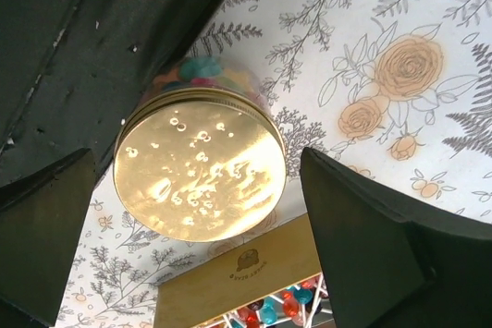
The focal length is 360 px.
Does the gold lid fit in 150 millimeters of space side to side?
Yes.
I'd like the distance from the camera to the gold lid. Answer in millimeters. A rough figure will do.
The gold lid sits 167 millimeters from the camera.
